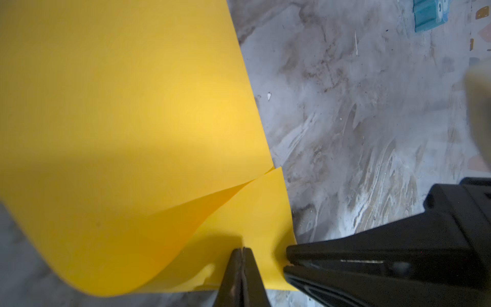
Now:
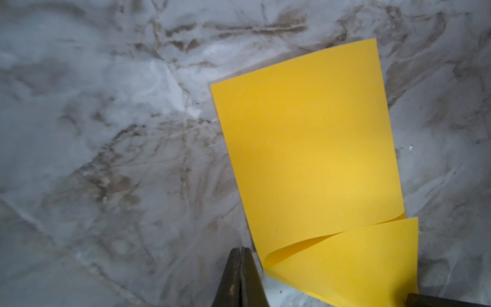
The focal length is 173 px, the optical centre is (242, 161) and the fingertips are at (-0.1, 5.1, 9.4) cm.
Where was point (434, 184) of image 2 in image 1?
[295, 134]
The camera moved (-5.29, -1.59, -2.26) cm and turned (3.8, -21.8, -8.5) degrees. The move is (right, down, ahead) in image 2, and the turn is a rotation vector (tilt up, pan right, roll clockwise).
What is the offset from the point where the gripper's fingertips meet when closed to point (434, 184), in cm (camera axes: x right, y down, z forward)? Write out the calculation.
Match in image 1: (295, 134)
Lens distortion: small
With the camera's turn undone = (295, 134) rotated by (-3.8, 21.8, 8.5) degrees = (384, 156)
Parallax in x = 384 − 434 = -50 px
Pixels from centre = 384 − 242 = 142 px
Depth = (focal length × move right − pixels from centre × move ahead) / parallax = (173 × (-5.29) − 142 × (-2.26)) / (-50) = (-915.17 − (-320.92)) / (-50) = -594.25 / (-50) = 11.9 cm
Right of the camera = (x − centre x) × depth / focal length = (434 − 242) × 11.9 / 173 = 13.2 cm
Down from the camera = (y − centre y) × depth / focal length = (184 − 161) × 11.9 / 173 = 1.6 cm
From the fingertips = (right, down, depth) − fingertips = (13.2, 1.6, 11.9) − (-0.1, 5.1, 9.4) = (13.3, -3.5, 2.5) cm
If I closed now, would that point be between the fingertips? no
